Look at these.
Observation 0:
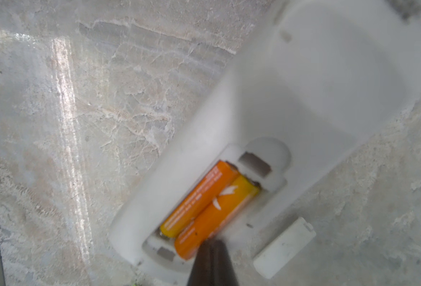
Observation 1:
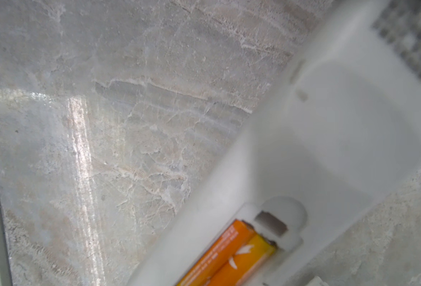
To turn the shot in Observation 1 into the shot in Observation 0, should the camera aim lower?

Yes.

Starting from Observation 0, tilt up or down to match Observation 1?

Up.

